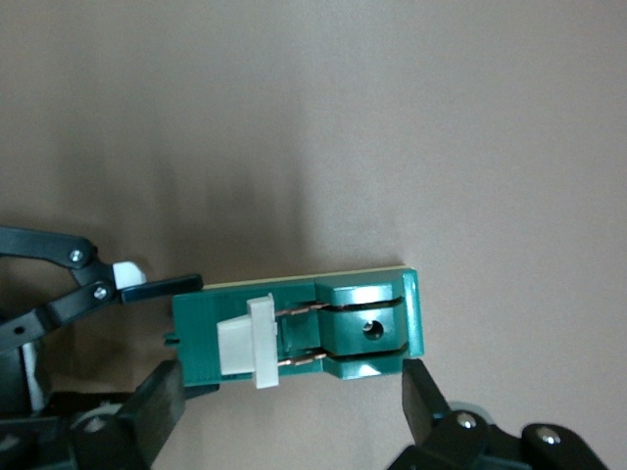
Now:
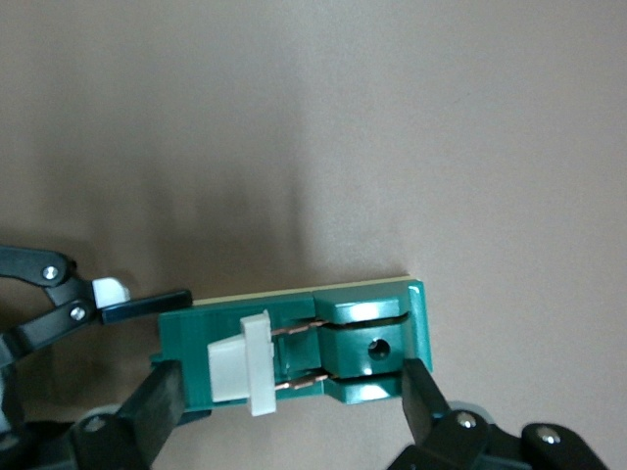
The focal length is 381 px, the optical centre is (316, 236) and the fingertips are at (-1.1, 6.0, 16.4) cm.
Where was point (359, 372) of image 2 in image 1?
[355, 351]
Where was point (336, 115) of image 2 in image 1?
[337, 113]
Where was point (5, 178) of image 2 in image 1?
[30, 170]
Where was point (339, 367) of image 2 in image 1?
[337, 346]
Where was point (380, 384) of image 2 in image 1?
[374, 362]
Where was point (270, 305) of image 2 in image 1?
[274, 288]
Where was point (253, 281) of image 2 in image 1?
[258, 267]
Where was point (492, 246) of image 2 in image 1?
[483, 238]
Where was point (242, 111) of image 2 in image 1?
[249, 109]
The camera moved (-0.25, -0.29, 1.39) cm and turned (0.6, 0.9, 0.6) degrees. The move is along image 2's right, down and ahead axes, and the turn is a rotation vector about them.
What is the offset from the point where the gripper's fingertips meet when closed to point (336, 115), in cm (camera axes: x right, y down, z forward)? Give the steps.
Same point in image 1: (337, 113)
Lens distortion: small
With the camera's turn undone = (337, 113) rotated by (-0.6, -0.9, -0.6) degrees = (330, 117)
Parallax in x = 330 - 336 = -6 px, too small to triangulate
Depth by eye ≈ 19.6 cm
Right of the camera = (x - centre x) × depth / focal length = (336 - 316) × 19.6 / 381 = 1.0 cm
Down from the camera = (y - centre y) × depth / focal length = (115 - 236) × 19.6 / 381 = -6.2 cm
Offset = (right, down, depth) - fingertips = (1.0, -6.2, 19.6) - (-1.1, 6.0, 16.4) = (2.1, -12.2, 3.2) cm
Would closing now pinch that exact spot? no
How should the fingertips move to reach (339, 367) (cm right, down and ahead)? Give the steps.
Same point in image 1: (337, 346)
Lens distortion: small
With the camera's turn undone = (337, 346) rotated by (-0.6, -0.9, -0.6) degrees = (332, 350)
Parallax in y = 350 - 367 = -17 px
Pixels from centre = 350 - 236 = 114 px
Depth = (focal length × move down - pixels from centre × move ahead) / parallax = (381 × (-0.29) - 114 × 1.39) / (-17) = (-110.49 - 158.46) / (-17) = -268.95 / (-17) = 15.8 cm
Right of the camera = (x - centre x) × depth / focal length = (339 - 316) × 15.8 / 381 = 1.0 cm
Down from the camera = (y - centre y) × depth / focal length = (367 - 236) × 15.8 / 381 = 5.4 cm
Offset = (right, down, depth) - fingertips = (1.0, 5.4, 15.8) - (-1.1, 6.0, 16.4) = (2.1, -0.6, -0.6) cm
Would closing now pinch that exact spot? maybe
